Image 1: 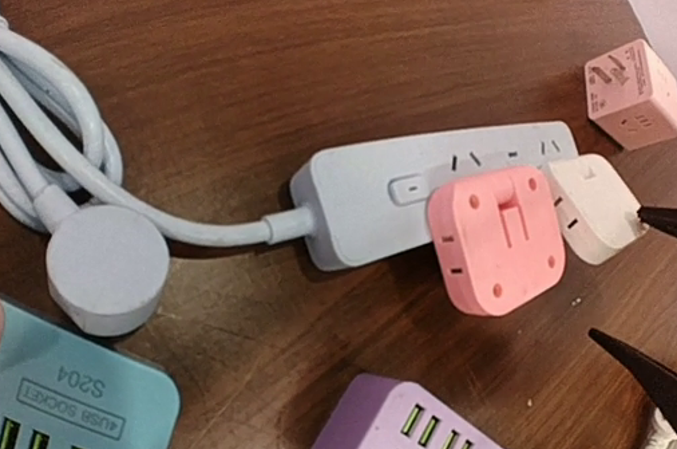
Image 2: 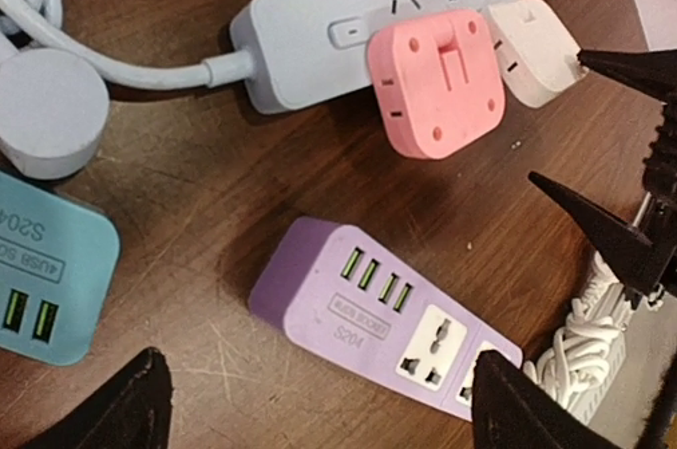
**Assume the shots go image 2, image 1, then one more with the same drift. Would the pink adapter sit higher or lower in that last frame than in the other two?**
lower

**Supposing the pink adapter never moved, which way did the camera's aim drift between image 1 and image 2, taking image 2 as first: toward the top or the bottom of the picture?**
the top

